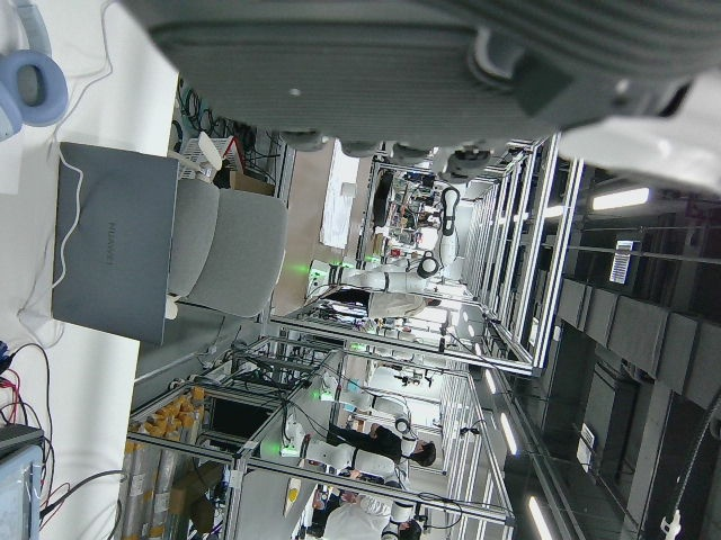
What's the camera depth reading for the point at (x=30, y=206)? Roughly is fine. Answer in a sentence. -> Along the camera's viewing axis, the point at (x=30, y=206) is 83 centimetres out.
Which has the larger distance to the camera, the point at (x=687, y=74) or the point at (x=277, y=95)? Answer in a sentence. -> In this photo, of the point at (x=687, y=74) and the point at (x=277, y=95), the more distant one is the point at (x=277, y=95).
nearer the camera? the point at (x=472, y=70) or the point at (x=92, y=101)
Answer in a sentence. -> Depth-wise, of the point at (x=472, y=70) and the point at (x=92, y=101), the nearer is the point at (x=472, y=70).
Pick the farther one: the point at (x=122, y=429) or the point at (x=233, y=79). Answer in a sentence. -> Comparing the point at (x=233, y=79) and the point at (x=122, y=429), the more distant object is the point at (x=122, y=429).
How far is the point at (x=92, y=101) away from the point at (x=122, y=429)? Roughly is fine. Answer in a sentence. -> From the point at (x=92, y=101) to the point at (x=122, y=429) it is 65 centimetres.
